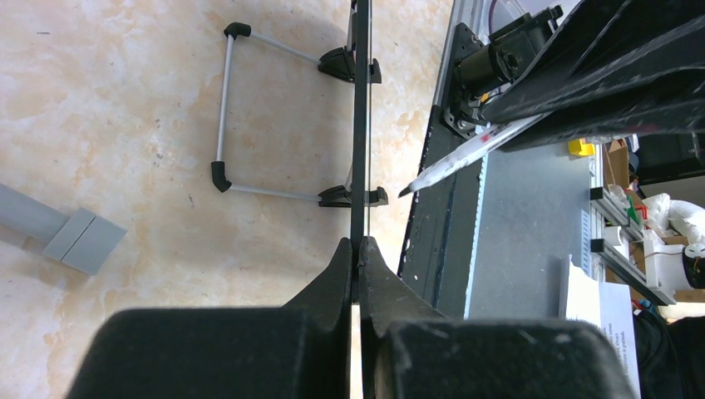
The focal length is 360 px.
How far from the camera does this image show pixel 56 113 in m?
0.238

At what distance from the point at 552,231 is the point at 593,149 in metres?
0.290

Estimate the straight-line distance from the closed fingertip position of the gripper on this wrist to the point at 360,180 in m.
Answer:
0.028

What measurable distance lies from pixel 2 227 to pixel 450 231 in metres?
0.422

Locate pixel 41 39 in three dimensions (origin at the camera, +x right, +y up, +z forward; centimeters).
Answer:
(-21.3, 10.8, 23.9)

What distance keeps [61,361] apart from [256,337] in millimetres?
268

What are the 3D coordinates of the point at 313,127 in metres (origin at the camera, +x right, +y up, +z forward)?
(-0.046, 0.074, 0.368)

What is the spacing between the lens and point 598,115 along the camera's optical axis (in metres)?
0.150

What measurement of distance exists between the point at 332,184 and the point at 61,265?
0.224m

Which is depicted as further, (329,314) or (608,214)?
(608,214)

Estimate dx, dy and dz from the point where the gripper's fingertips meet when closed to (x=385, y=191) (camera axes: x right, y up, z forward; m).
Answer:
(0.028, 0.028, 0.229)

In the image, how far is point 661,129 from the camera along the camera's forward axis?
147 millimetres

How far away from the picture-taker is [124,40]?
0.271m

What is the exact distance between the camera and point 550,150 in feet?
2.341

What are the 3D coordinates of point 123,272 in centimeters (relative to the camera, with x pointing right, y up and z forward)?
(-16.2, -5.0, 24.6)

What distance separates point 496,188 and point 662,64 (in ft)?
1.464

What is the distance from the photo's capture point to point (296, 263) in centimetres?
33.0

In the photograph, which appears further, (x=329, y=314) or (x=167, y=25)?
(x=167, y=25)

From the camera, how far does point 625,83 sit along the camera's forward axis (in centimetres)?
13.8

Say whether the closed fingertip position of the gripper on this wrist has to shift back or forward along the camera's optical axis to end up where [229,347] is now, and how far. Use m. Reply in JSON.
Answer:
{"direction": "back", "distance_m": 0.117}

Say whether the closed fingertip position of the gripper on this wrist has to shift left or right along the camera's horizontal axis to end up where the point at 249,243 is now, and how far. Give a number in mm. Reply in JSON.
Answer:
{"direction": "left", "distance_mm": 92}

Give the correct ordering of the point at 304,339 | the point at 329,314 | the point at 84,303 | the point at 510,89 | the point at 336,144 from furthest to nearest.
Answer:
the point at 336,144 → the point at 84,303 → the point at 510,89 → the point at 329,314 → the point at 304,339

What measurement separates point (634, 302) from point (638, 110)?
38.47 inches

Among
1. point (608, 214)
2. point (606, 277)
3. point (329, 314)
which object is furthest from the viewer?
point (608, 214)

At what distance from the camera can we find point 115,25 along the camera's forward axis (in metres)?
0.269

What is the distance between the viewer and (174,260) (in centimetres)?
26.7

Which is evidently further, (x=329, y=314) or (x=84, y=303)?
(x=84, y=303)
